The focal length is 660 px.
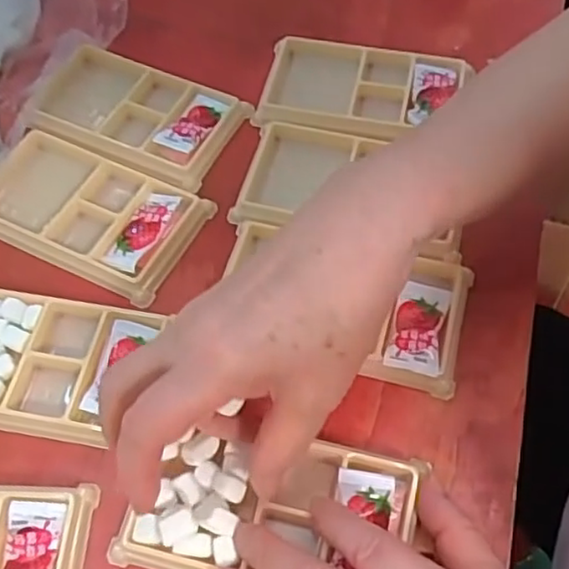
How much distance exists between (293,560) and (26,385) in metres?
0.172

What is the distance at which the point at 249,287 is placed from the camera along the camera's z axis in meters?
0.257

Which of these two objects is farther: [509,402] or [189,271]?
[189,271]

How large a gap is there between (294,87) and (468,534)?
32.4 centimetres

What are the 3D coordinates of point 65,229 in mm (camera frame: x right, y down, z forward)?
(-134, -33, 412)

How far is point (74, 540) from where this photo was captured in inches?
12.20

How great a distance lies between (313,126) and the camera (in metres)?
0.432

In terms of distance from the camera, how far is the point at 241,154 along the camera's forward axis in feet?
1.420

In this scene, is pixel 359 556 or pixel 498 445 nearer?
pixel 359 556

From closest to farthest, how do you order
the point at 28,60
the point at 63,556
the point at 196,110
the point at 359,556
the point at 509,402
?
the point at 359,556 → the point at 63,556 → the point at 509,402 → the point at 196,110 → the point at 28,60

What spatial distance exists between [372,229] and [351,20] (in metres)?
0.296

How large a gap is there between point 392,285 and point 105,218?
218mm

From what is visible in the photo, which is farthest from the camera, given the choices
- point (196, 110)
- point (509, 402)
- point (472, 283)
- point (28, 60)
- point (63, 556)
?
point (28, 60)

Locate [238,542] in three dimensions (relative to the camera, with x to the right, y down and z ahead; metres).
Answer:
(-0.020, 0.116, 0.296)

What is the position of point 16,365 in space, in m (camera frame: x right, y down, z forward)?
(-0.142, 0.043, 0.355)

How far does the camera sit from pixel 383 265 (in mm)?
252

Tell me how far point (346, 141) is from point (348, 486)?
0.219 meters

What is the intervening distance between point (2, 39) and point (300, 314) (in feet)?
1.160

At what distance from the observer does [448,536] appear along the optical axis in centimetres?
28.7

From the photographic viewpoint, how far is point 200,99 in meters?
0.450

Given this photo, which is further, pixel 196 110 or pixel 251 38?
pixel 251 38

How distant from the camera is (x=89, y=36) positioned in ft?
1.531

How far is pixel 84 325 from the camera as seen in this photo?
1.230ft
